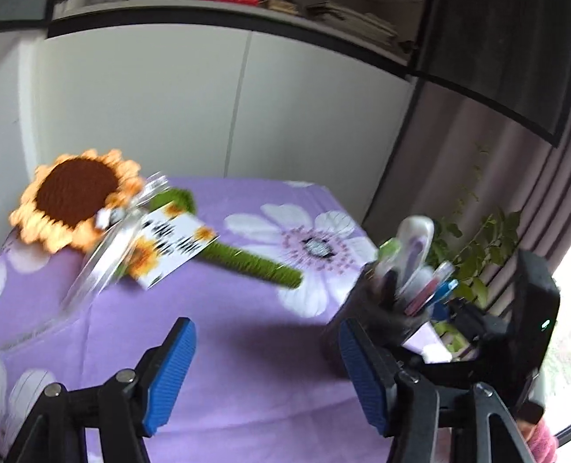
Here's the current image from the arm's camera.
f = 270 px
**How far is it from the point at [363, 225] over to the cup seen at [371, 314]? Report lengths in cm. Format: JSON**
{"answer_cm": 93.0}

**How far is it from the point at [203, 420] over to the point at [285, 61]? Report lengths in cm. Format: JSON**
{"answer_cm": 70.2}

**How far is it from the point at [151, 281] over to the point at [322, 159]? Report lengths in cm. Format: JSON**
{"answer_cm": 65.9}

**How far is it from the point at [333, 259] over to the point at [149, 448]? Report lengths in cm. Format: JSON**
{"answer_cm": 32.2}

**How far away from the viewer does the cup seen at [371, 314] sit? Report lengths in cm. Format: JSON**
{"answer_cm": 18.4}

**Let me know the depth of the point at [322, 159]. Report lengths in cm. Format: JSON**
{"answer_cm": 79.2}

